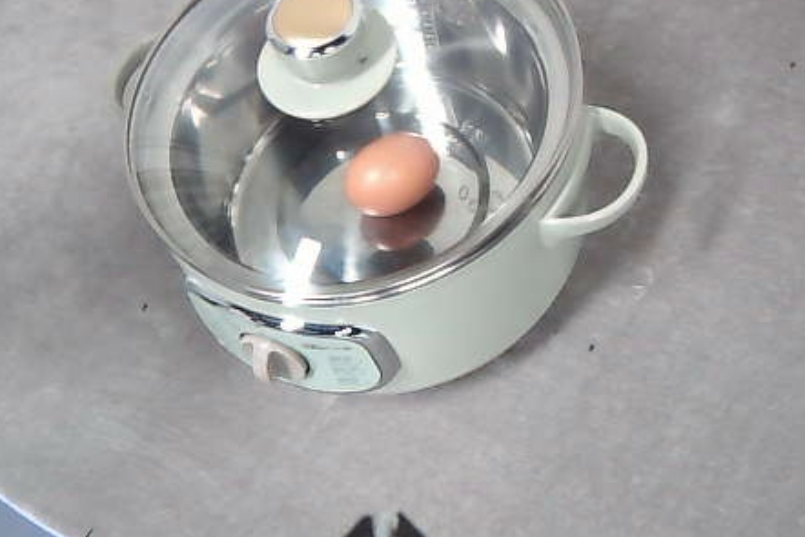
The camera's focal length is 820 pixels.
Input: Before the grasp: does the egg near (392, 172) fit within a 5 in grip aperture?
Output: Yes.
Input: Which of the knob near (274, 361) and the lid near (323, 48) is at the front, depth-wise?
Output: The lid is nearer.
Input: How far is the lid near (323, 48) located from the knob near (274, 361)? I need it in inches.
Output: My estimate is 6.1 in.
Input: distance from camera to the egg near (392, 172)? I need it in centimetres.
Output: Roughly 47.4 cm from the viewpoint.
